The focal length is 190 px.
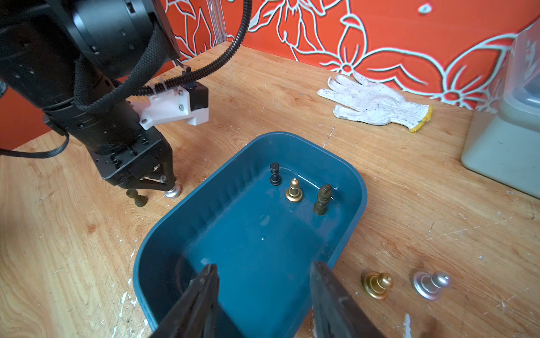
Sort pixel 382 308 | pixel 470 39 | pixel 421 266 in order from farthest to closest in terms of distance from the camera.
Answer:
pixel 470 39 > pixel 421 266 > pixel 382 308

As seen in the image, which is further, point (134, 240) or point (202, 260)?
point (134, 240)

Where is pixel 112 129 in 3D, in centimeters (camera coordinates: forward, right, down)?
(17.7, -14.2, -3.0)

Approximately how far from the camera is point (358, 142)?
35.0cm

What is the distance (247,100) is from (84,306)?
16.84 inches

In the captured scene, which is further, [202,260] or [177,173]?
[177,173]

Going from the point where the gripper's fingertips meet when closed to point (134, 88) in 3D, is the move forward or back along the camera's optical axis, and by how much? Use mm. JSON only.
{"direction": "forward", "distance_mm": 44}

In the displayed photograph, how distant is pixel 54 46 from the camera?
0.438 feet

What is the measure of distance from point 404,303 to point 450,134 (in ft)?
0.983

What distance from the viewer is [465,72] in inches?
14.87

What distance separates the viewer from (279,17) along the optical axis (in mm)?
572

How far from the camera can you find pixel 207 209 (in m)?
0.258

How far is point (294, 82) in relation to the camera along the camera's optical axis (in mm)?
505

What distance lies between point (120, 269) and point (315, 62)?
2.061 feet

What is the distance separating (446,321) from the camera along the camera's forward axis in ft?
0.624

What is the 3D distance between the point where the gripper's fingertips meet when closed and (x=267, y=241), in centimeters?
16.3

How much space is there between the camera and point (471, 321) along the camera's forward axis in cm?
18.9

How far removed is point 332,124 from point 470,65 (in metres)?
0.284

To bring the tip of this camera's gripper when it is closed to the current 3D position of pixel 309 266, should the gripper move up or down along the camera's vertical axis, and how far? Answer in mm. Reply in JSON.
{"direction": "down", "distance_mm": 64}

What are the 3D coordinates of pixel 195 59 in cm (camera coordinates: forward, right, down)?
(65.8, -24.1, -33.9)

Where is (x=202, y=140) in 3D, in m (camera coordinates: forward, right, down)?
(0.392, -0.128, -0.046)

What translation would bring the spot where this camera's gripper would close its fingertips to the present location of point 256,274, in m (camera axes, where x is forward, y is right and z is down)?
(0.134, -0.010, 0.073)

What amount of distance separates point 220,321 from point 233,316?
0.015 meters

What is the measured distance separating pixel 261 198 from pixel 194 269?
0.407 ft

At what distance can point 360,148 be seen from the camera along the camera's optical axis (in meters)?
0.340

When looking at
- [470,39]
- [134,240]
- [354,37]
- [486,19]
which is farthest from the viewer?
[354,37]

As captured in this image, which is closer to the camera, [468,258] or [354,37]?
[468,258]
